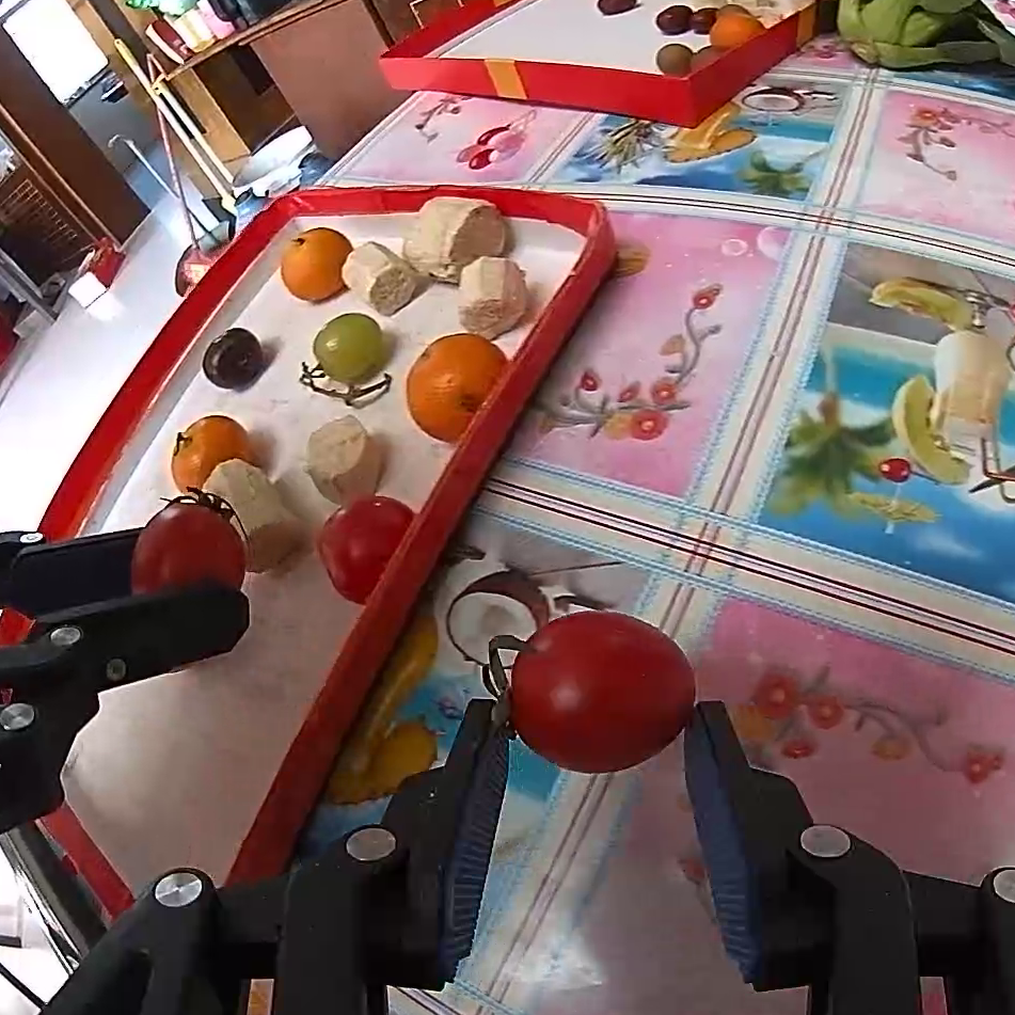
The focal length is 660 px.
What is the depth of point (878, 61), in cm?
27.3
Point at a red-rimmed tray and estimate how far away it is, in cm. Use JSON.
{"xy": [535, 38], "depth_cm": 36.8}
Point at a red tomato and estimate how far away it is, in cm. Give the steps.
Position in the image: (601, 690)
Edges: (510, 692), (695, 692)
Span in the image = 695 − 510 = 185 px
Physical span ≈ 3.2 cm
Depth = focal length × physical span ÷ span in the image = 660 × 3.2 ÷ 185 = 11.4 cm
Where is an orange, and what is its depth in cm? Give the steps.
Position in the image: (453, 376)
Edges: (420, 427), (479, 336)
Span in the image = √((479 − 420)² + (427 − 336)²) = 108 px
Physical span ≈ 3.4 cm
Depth = focal length × physical span ÷ span in the image = 660 × 3.4 ÷ 108 = 20.8 cm
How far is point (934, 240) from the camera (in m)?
0.211
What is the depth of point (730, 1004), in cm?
12.9
